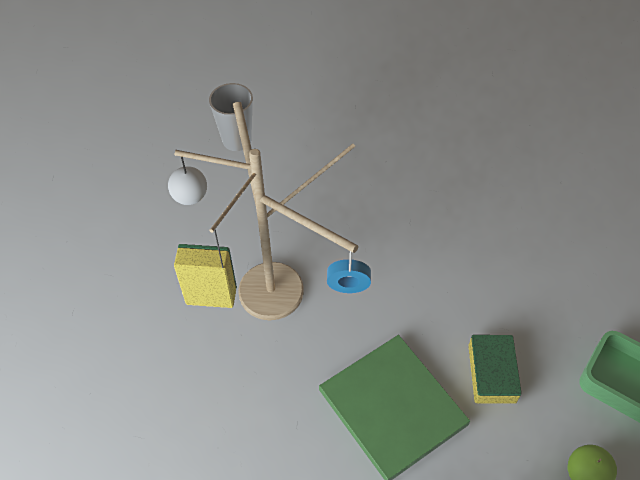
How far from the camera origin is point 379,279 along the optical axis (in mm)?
1374

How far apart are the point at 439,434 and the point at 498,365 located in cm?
15.2

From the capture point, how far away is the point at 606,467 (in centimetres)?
111.6

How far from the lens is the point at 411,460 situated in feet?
3.827

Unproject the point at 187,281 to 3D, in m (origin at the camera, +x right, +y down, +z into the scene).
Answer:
(-0.193, 0.060, 1.104)

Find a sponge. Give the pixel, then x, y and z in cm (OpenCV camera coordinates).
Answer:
(494, 369), at (28.3, 21.0, 123.2)

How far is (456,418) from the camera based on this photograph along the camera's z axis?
120.4cm

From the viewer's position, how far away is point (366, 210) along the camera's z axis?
1461 millimetres

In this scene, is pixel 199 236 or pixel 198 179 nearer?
pixel 198 179

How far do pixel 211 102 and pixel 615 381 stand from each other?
0.804 meters

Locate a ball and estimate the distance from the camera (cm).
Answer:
(187, 185), 108.7 cm

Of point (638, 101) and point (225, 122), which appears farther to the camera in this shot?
point (638, 101)

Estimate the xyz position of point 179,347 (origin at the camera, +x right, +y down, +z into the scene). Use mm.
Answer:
(-241, 184, 1300)

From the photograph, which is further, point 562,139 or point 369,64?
point 369,64

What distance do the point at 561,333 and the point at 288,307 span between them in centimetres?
47.4

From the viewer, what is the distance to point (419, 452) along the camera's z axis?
3.850ft

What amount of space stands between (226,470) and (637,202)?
3.014 ft

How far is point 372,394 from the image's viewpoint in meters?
1.228

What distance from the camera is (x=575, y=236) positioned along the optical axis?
142.4 cm
